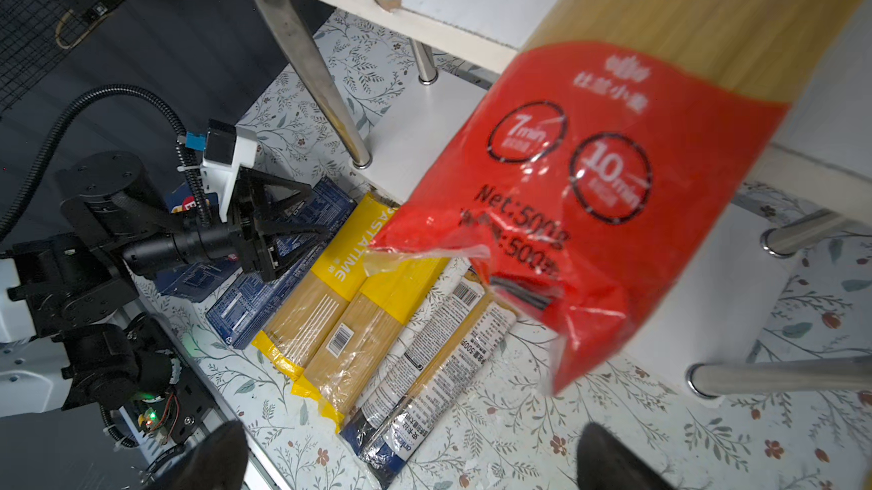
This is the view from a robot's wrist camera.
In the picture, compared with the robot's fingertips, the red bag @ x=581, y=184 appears higher.
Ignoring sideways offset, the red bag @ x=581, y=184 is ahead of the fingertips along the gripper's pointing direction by 1.7 centimetres.
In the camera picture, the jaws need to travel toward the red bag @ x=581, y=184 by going up.
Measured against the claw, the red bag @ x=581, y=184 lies right.
